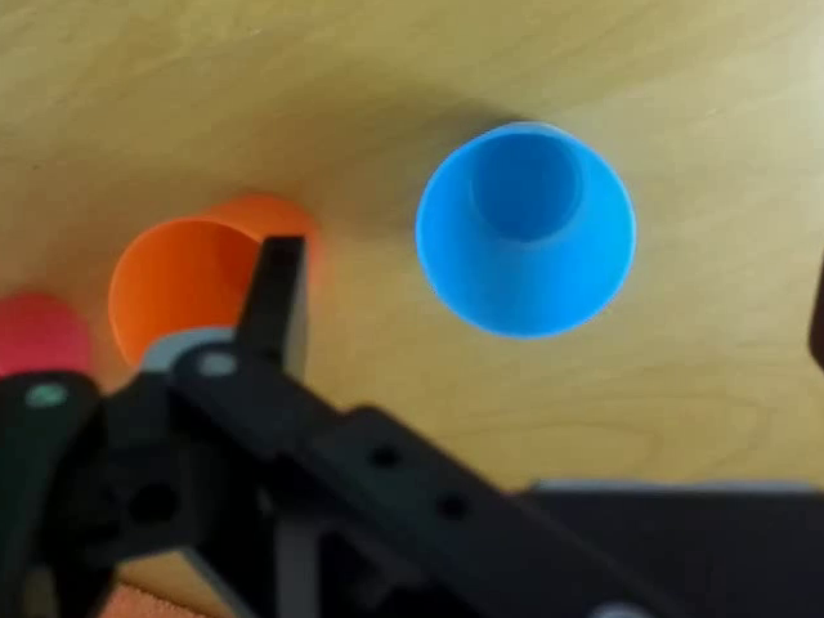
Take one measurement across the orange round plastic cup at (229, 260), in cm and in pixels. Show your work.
Actual size ≈ 9.6 cm
Edges: (105, 312), (315, 225)
Apparent size = sqrt((315 - 105)^2 + (312 - 225)^2) = 227 px
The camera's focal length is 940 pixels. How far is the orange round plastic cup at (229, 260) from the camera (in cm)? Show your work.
Distance = focal length * actual size / apparent size = 940 * 9.6 / 227 = 39.8 cm
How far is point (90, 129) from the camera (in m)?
0.44
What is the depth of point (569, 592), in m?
0.07
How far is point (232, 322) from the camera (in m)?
0.43
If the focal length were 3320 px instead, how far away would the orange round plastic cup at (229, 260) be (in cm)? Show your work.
Distance = focal length * actual size / apparent size = 3320 * 9.6 / 227 = 140.4 cm
